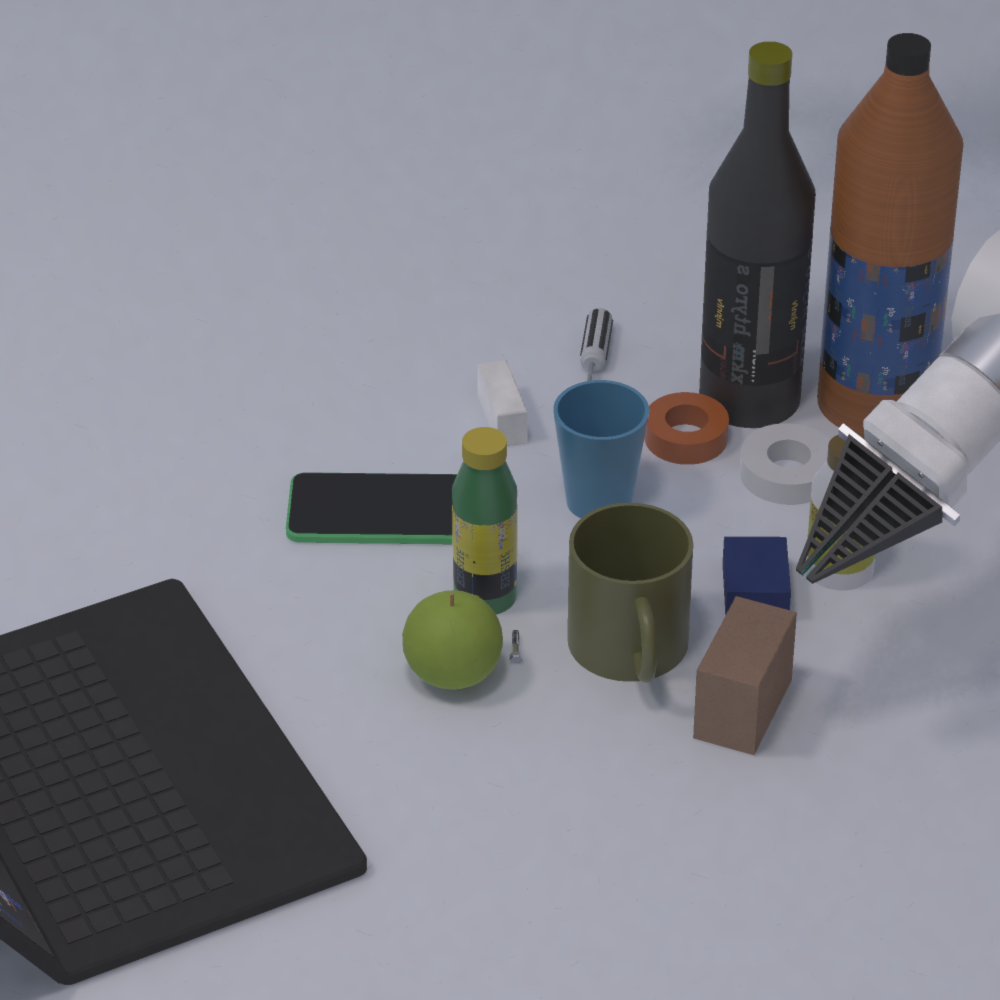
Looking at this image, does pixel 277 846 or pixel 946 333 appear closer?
pixel 277 846

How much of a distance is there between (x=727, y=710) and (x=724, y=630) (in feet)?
0.178

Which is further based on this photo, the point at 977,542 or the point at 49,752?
the point at 977,542

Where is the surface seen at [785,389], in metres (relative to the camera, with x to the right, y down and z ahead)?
(0.210, -0.081, 2.390)

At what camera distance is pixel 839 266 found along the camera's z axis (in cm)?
232.2

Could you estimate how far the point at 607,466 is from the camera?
2.280 meters

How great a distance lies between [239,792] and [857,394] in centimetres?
57.5

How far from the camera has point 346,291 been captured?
8.314 ft

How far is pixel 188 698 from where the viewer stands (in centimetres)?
216.5

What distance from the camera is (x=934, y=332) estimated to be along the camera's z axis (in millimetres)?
2351

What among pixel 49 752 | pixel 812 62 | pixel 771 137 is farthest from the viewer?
pixel 812 62

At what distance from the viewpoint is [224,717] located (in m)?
2.152

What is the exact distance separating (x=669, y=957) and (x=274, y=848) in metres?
0.261

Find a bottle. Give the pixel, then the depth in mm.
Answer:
(758, 257), 2303 mm

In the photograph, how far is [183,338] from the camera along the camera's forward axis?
8.163ft

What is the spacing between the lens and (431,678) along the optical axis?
7.097 feet

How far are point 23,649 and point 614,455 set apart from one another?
1.410 feet

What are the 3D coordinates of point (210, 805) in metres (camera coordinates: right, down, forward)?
(-0.186, 0.196, 2.089)
